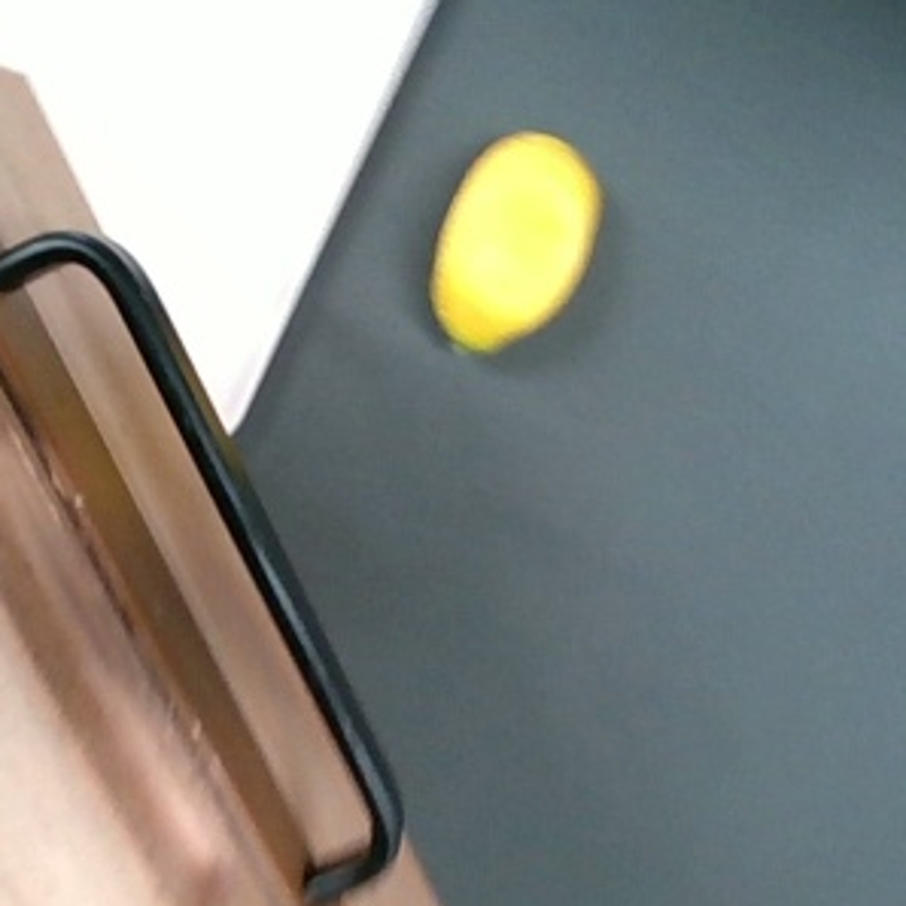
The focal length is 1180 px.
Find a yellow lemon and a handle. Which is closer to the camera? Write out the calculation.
Yellow lemon: pixel (518, 238), depth ≈ 44.3 cm
Handle: pixel (56, 247), depth ≈ 19.6 cm
Depths: 19.6 < 44.3
Closer to the camera: handle
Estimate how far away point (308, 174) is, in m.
0.485
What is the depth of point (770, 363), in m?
0.478
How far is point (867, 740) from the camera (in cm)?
51.8
